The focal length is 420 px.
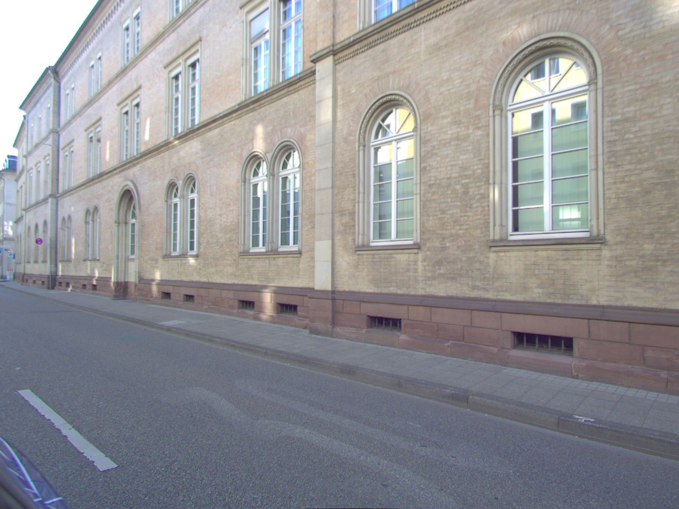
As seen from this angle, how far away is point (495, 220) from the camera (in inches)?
249

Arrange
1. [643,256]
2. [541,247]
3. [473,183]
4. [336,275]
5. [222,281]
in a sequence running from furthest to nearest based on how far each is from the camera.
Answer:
1. [222,281]
2. [336,275]
3. [473,183]
4. [541,247]
5. [643,256]

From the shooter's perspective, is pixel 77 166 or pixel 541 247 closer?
pixel 541 247

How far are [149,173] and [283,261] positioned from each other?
31.3 feet

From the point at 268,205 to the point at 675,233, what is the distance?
861cm

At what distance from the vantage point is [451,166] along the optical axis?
22.7 ft

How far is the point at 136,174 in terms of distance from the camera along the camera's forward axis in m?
18.2

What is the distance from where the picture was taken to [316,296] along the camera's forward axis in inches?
353

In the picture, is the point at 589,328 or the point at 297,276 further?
the point at 297,276

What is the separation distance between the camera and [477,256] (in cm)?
655

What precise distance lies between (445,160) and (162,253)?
40.5ft

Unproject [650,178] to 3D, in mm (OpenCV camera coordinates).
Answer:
(3738, -882, 4948)

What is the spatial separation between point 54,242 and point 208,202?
2040 centimetres

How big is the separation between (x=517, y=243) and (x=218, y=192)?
9.57 metres

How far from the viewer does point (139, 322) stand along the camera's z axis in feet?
39.2

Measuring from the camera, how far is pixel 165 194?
15991 mm

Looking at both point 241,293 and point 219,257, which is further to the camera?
point 219,257

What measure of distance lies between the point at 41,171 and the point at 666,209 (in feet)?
119

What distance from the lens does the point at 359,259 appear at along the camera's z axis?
27.4ft

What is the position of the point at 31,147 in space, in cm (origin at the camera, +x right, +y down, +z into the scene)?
(-2428, -820, 3433)

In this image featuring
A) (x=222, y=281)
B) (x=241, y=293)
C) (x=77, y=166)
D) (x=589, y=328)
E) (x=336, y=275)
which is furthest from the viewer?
(x=77, y=166)

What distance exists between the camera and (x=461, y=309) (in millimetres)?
6669

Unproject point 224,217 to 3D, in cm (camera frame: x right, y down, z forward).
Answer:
(-343, -107, 1283)
